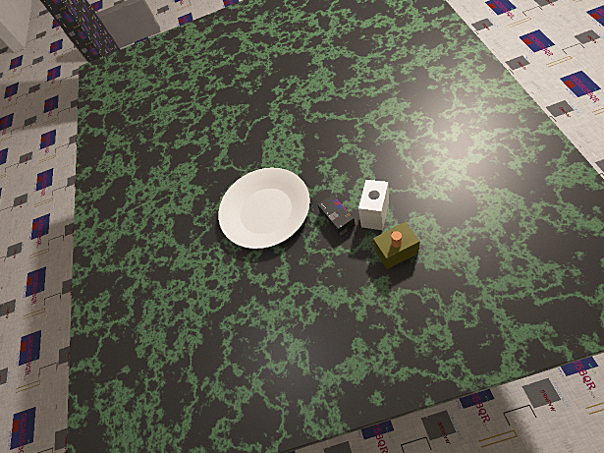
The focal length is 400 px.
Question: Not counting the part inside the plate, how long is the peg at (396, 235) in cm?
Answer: 3.1

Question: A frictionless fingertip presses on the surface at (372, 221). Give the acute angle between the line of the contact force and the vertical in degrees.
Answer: 90

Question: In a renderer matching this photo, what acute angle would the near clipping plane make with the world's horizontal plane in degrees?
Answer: 32

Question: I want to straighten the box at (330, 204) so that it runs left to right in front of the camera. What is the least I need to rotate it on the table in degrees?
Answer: 58

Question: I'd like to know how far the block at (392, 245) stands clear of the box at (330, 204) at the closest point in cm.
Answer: 7.1

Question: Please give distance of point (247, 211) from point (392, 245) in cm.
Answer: 35.6

